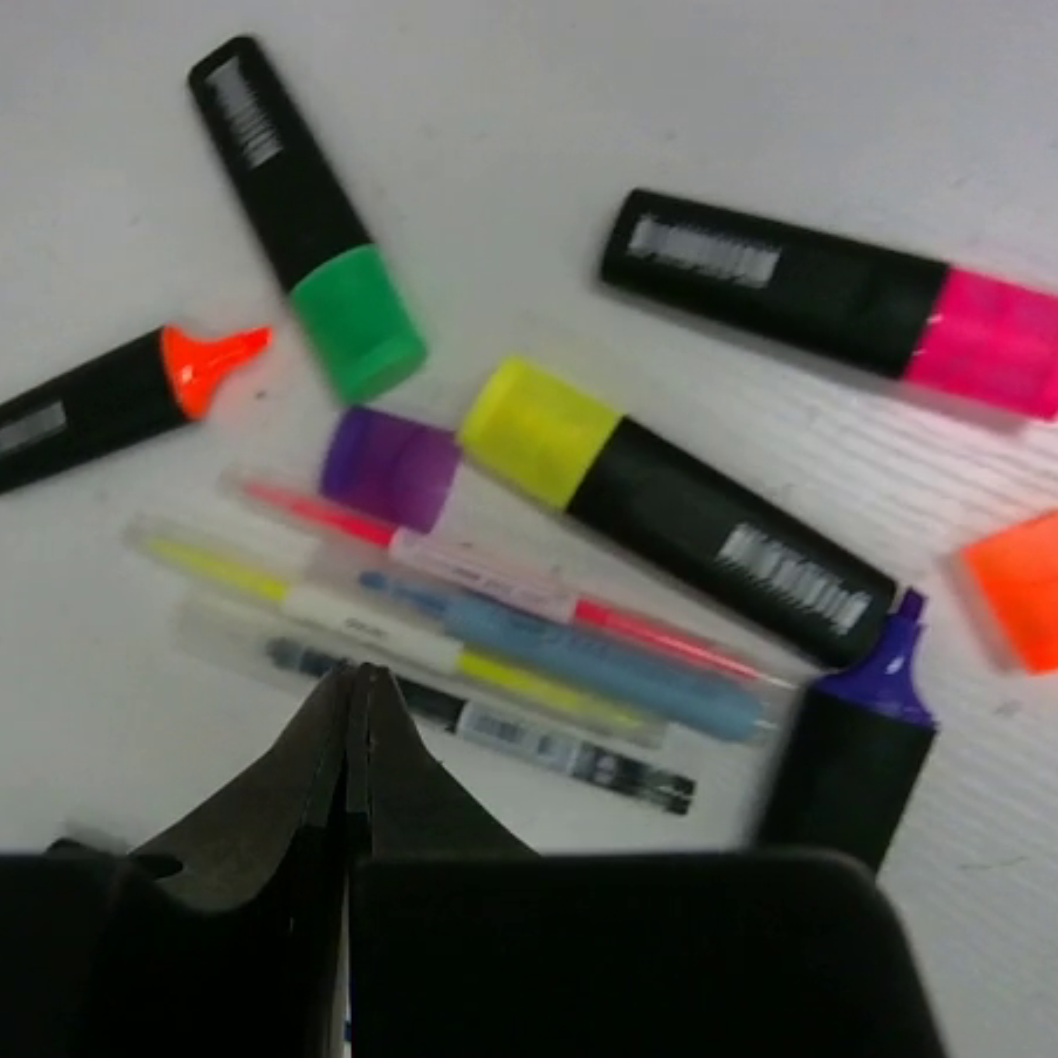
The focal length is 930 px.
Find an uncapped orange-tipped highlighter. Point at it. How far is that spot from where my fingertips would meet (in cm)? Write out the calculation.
Where the fingertips would meet: at (360, 688), depth ≈ 14.9 cm
Uncapped orange-tipped highlighter: at (108, 406), depth ≈ 24.9 cm
Ahead = object depth - fingertip depth = 24.9 - 14.9 = 10.0 cm
Right of the fingertips ≈ -7.2 cm
Down from the fingertips ≈ -6.3 cm
Straight-line distance = √(ahead² + right² + down²) = √(10.0² + (-7.2)² + (-6.3)²) = 13.8 cm
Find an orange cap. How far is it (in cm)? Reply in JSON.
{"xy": [1049, 586], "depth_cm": 19.4}
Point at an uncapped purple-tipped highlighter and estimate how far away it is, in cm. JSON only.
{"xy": [857, 750], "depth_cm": 19.9}
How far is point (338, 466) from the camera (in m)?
0.24
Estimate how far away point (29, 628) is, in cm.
27.1
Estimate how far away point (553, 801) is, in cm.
23.1
